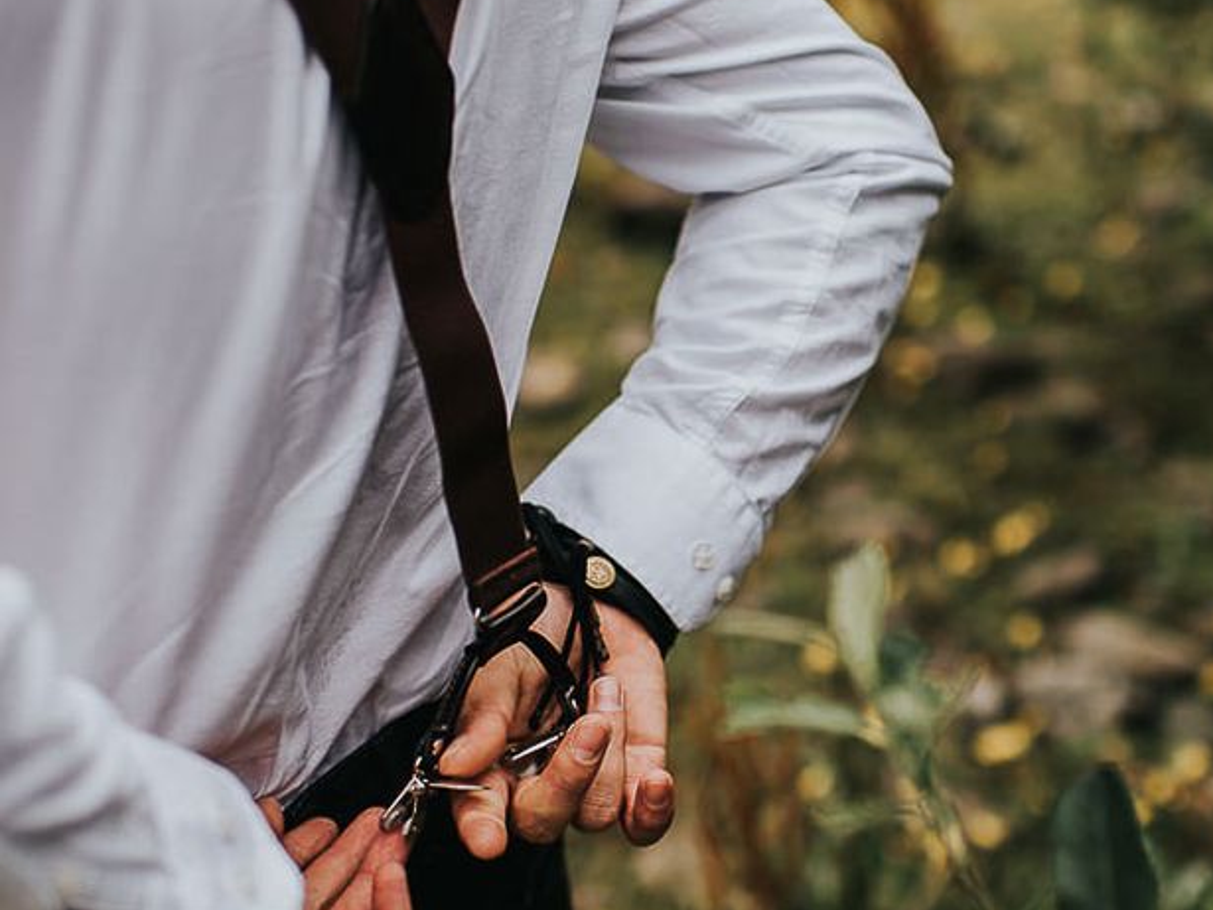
Prompt: Estimate the camera's range to the black leather bracelet.
1: 256.8 cm 2: 31.5 cm 3: 127.6 cm 4: 63.4 cm
Response: 3

Prompt: Please report the distance between the lens and the metal suspender clip at pixel (458, 689).
1: 119.8 cm 2: 433.9 cm 3: 228.0 cm 4: 826.0 cm
Response: 1

Prompt: Give the 3D distance separating the black leather bracelet at pixel (596, 573) and the metal suspender clip at pixel (458, 689).
1: 6.5 cm 2: 10.4 cm 3: 16.6 cm
Response: 2

Prompt: what depth is pixel (334, 20) at
1: 49.1 cm 2: 105.4 cm
Response: 2

